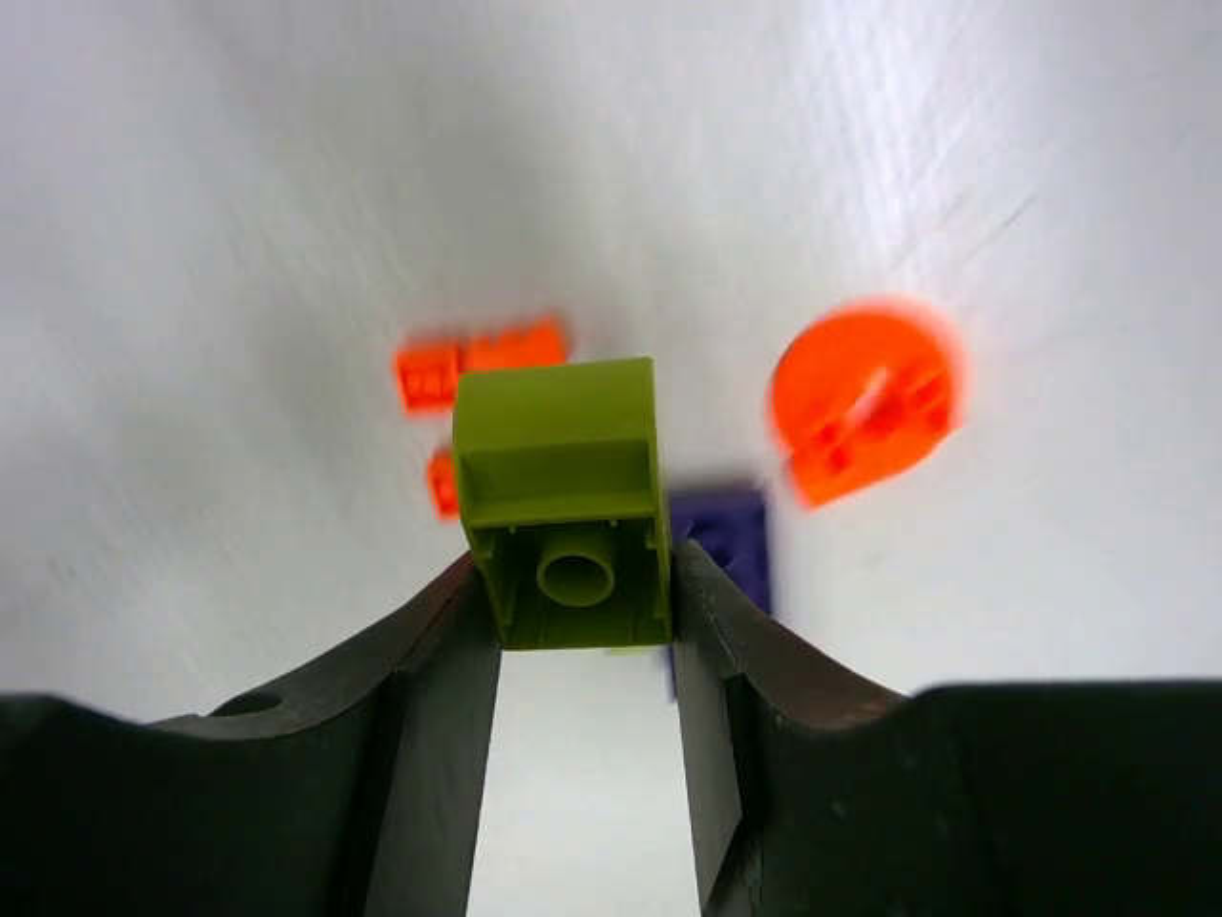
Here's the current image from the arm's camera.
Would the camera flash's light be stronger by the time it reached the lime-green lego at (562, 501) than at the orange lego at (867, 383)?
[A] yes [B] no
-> A
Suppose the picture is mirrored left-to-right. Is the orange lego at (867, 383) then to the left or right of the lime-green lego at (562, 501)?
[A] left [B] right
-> A
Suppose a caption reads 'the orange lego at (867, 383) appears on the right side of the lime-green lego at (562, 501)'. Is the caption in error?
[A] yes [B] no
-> B
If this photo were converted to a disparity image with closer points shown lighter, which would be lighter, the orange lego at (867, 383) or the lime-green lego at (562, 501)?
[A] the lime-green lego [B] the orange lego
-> A
